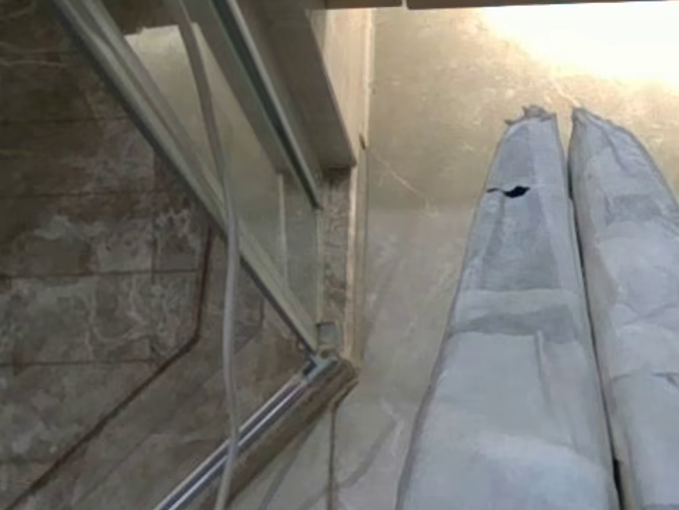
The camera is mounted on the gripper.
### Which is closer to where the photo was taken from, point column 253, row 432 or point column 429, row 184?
point column 253, row 432

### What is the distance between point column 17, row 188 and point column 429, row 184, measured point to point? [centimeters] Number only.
34.5

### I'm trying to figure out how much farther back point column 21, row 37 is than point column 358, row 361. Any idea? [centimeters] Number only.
13.7

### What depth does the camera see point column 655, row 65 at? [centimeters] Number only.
78.9

